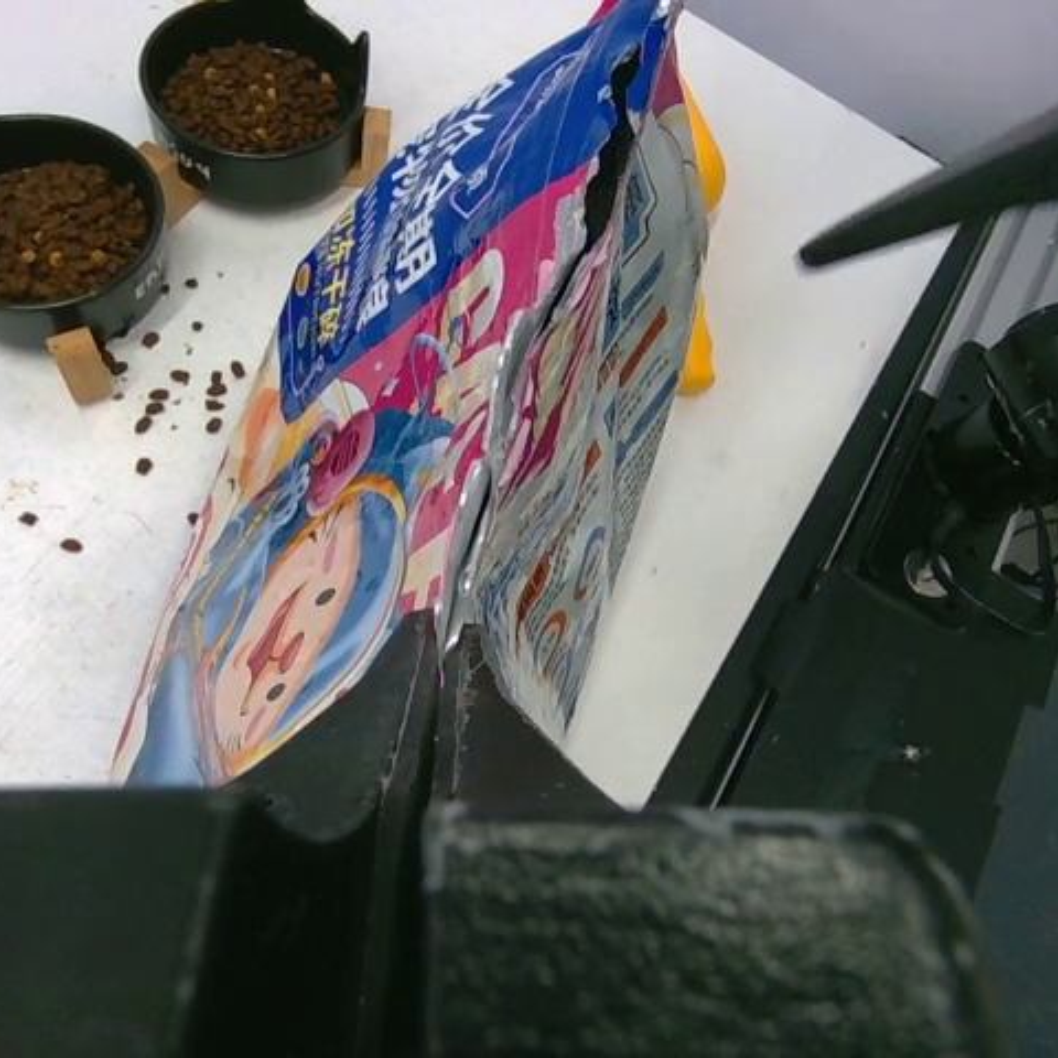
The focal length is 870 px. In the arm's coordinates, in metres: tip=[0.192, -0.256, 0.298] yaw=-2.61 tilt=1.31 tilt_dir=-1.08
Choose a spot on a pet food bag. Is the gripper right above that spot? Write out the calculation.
Pet food bag: pixel (565, 175)
Spot straight below the gripper: (366, 816)
Error right in the picture ≈ 0.018 m
Error up in the picture ≈ 0.090 m
Picture right, in the arm's axes = (cos(yaw), sin(yaw)) = (cos(-2.61), sin(-2.61)) = (-0.862, -0.507)
Picture up, in the arm's axes = (-sin(yaw), cos(yaw)) = (0.507, -0.862)
Move = error right × picture right + error up × picture up = 0.018 × (-0.862, -0.507) + 0.090 × (0.507, -0.862) = (0.030, -0.087) m
Goal = tip + move = (0.192, -0.256) + (0.030, -0.087) = (0.222, -0.343) m
Distance to move = √(0.030² + (-0.087)²) = 0.092 m
Lined up (within 0.02 m)? 0.092 ≥ 0.02, so no
